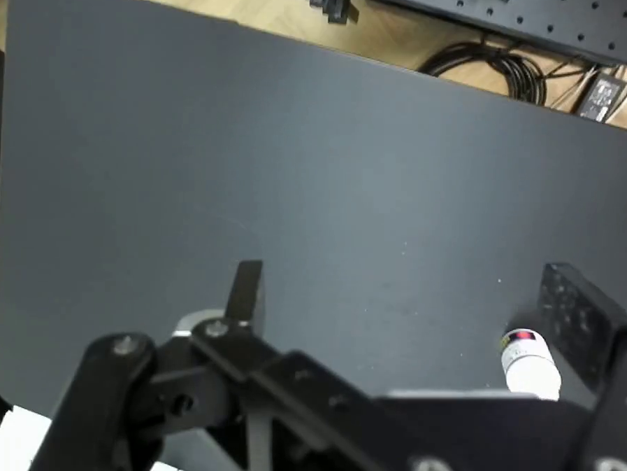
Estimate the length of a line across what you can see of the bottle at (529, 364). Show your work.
Real size ≈ 6.1 cm
Edges: (502, 366), (553, 363)
Size in pixels = √((553 - 502)² + (366 - 363)²) = 51 px
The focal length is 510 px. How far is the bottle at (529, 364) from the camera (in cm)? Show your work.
Depth = focal length × real size / size in pixels = 510 × 6.1 / 51 = 61.0 cm
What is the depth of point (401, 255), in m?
0.649
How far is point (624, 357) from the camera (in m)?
0.099
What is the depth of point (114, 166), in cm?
70.0
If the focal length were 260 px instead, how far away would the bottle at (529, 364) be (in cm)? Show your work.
Depth = focal length × real size / size in pixels = 260 × 6.1 / 51 = 31.1 cm
